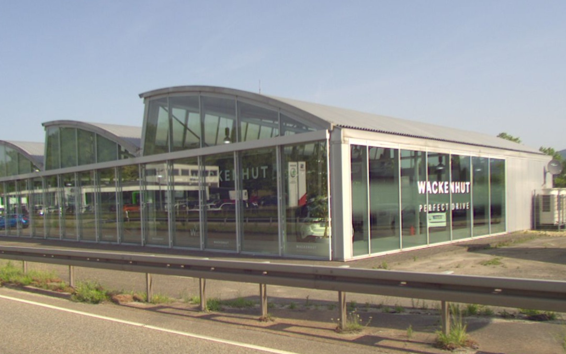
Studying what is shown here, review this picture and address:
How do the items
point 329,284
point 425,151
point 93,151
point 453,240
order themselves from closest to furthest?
point 329,284 → point 425,151 → point 453,240 → point 93,151

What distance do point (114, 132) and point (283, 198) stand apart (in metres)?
11.2

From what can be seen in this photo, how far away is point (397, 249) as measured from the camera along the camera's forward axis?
59.7 feet

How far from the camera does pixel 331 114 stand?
1778 cm

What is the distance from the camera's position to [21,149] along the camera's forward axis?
31260 millimetres

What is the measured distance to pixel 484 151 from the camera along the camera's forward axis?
24051 mm

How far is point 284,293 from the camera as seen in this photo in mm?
10328

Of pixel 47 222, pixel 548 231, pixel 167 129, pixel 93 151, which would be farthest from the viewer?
pixel 47 222

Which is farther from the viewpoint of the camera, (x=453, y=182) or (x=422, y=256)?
(x=453, y=182)

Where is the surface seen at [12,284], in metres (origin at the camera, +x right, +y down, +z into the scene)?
(-5.85, 2.25, 10.60)

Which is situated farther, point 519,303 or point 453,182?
point 453,182

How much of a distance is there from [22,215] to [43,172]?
197 inches

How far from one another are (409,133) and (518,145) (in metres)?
13.8

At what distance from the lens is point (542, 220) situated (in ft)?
94.2

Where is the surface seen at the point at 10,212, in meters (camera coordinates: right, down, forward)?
(-18.34, 2.27, 33.21)

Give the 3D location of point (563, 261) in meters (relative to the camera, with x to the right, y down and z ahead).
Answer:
(7.98, 2.38, 15.92)

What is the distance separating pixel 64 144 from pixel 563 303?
26.8 meters

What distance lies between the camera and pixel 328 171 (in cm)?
1595

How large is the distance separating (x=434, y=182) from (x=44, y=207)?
2126cm

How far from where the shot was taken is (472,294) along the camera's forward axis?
5.68 m

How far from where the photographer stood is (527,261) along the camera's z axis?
636 inches

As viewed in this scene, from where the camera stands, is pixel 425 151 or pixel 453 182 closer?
pixel 425 151

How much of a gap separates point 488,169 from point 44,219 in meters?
23.4
